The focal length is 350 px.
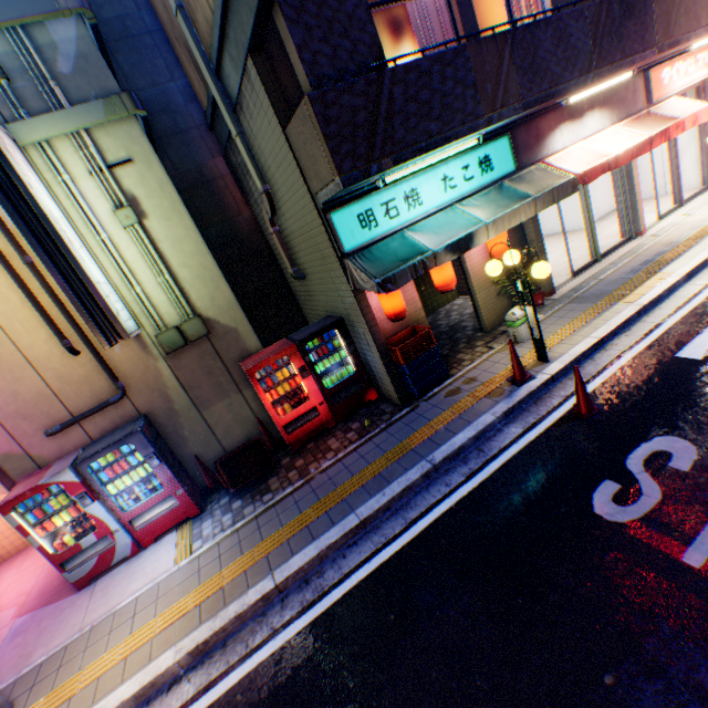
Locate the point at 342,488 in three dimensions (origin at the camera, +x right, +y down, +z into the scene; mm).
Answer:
(-192, 2222, 5852)

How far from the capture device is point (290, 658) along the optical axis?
3.99 meters

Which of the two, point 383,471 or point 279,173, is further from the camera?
point 279,173

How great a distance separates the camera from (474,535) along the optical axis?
4.40 m

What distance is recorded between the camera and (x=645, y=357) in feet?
19.7

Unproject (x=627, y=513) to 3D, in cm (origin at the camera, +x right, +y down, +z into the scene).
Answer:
(301, 176, 389)

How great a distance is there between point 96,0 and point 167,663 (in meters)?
12.5

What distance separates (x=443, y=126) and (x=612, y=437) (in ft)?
17.1

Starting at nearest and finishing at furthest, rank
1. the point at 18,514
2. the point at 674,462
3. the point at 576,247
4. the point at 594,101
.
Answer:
the point at 674,462 < the point at 18,514 < the point at 594,101 < the point at 576,247

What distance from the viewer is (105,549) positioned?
634cm

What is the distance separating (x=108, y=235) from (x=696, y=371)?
9.91m

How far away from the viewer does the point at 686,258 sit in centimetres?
808

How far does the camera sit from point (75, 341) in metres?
6.45

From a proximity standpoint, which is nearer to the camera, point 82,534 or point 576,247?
point 82,534

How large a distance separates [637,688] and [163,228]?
8630 millimetres

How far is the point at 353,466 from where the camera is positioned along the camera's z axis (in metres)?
6.28

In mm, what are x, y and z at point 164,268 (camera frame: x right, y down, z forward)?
(-3611, -1632, 6738)

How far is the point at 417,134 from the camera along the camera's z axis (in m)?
5.39

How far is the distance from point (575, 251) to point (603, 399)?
26.2 ft

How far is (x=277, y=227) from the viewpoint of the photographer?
8.13 metres

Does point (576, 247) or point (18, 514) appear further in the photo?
point (576, 247)

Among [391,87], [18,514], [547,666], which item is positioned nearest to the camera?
[547,666]

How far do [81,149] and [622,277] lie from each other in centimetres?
1152
